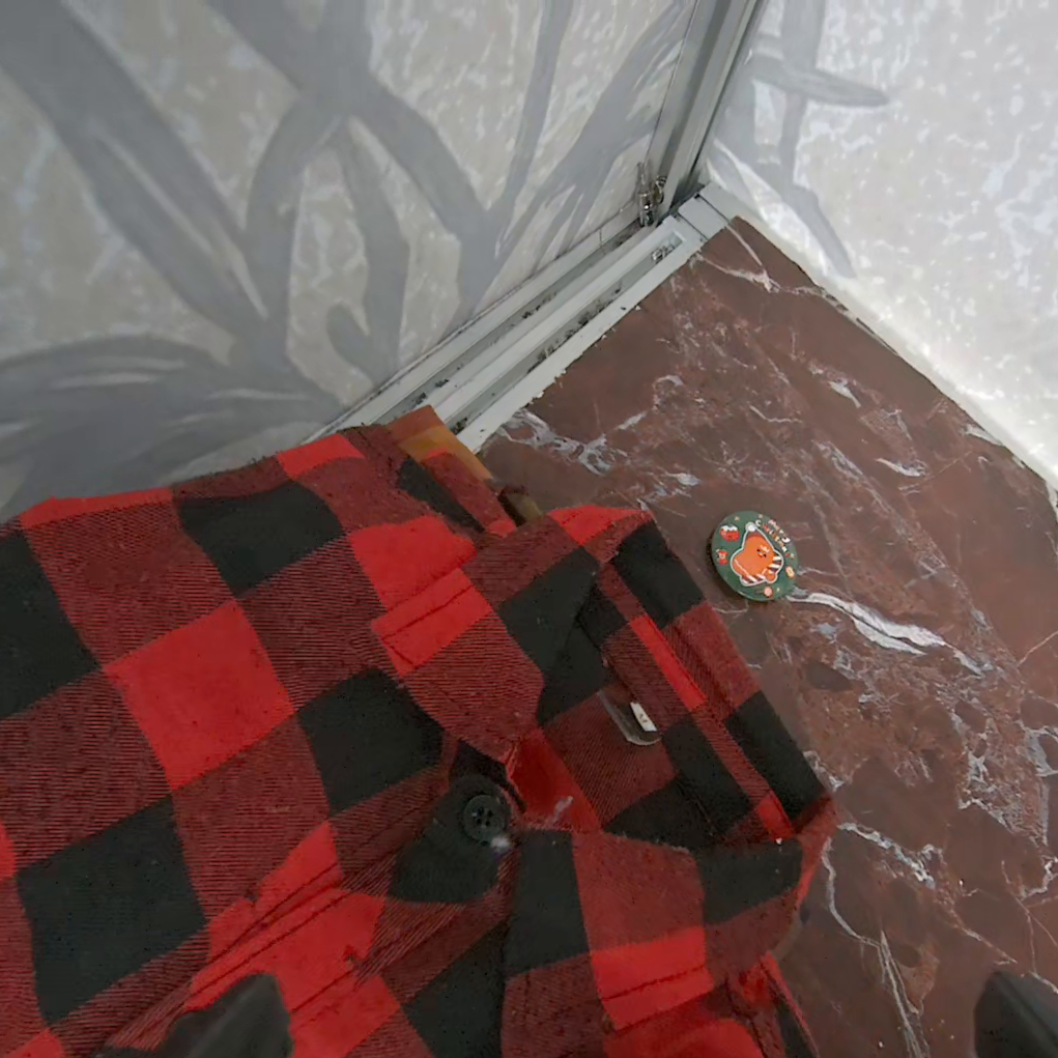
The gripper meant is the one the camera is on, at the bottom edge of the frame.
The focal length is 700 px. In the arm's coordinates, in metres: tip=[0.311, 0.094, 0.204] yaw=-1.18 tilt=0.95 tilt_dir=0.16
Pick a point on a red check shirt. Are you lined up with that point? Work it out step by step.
Red check shirt: at (191, 714)
Where the gripper would land, going straight down: (504, 1004)
Gap right in the picture ≈ -0.092 m
Gap up in the picture ≈ 0.070 m
Picture right, in the arm's axes = (cos(yaw), sin(yaw)) = (cos(-1.18), sin(-1.18)) = (0.381, -0.925)
Picture up, in the arm's axes = (-sin(yaw), cos(yaw)) = (0.925, 0.381)
Move = gap right · picture right + gap up · picture up = -0.092 · (0.381, -0.925) + 0.070 · (0.925, 0.381) = (0.030, 0.112) m
Goal = tip + move = (0.311, 0.094) + (0.030, 0.112) = (0.341, 0.206) m
Distance to move = √(0.030² + 0.112²) = 0.116 m
Lined up (within 0.02 m)? 0.116 ≥ 0.02, so no
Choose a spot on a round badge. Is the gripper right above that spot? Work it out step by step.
Round badge: at (756, 563)
Where the gripper would land, going straight down: (504, 1004)
Gap right in the picture ≈ 0.131 m
Gap up in the picture ≈ 0.189 m
Picture right, in the arm's axes = (cos(yaw), sin(yaw)) = (cos(-1.18), sin(-1.18)) = (0.381, -0.925)
Picture up, in the arm's axes = (-sin(yaw), cos(yaw)) = (0.925, 0.381)
Move = gap right · picture right + gap up · picture up = 0.131 · (0.381, -0.925) + 0.189 · (0.925, 0.381) = (0.225, -0.049) m
Goal = tip + move = (0.311, 0.094) + (0.225, -0.049) = (0.536, 0.045) m
Distance to move = √(0.225² + (-0.049)²) = 0.230 m
Lined up (within 0.02 m)? 0.230 ≥ 0.02, so no
